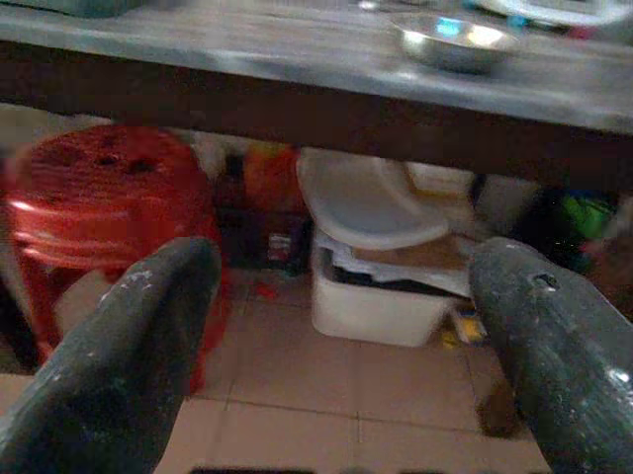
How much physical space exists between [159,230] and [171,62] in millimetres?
310

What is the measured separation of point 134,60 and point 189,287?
0.362 meters

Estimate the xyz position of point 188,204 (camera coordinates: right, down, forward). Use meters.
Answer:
(-0.217, -0.053, 0.653)

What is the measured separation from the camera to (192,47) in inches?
13.53

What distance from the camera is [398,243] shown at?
861mm

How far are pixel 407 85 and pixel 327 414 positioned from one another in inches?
28.79

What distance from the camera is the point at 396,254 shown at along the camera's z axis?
0.863 metres

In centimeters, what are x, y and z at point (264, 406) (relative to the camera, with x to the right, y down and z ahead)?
(-12.2, 36.8, 85.9)

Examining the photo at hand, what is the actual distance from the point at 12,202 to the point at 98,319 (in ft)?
2.075

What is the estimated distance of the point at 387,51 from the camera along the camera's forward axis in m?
0.401

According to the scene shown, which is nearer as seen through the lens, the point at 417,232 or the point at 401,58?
the point at 401,58

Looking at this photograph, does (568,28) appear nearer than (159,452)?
No

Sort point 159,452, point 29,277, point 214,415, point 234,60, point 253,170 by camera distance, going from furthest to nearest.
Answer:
point 253,170
point 214,415
point 29,277
point 234,60
point 159,452

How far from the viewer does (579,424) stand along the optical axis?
61 millimetres

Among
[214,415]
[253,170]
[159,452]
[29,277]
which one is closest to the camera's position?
[159,452]

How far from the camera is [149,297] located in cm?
6.7

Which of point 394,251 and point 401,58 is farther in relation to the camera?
point 394,251

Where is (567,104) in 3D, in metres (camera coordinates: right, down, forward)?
(0.222, -0.120, 0.354)

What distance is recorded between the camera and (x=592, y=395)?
0.058 meters

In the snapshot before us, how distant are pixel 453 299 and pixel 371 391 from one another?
281 millimetres

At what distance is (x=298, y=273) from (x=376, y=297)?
320mm

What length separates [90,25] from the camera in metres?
0.359

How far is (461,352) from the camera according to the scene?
100.7 centimetres
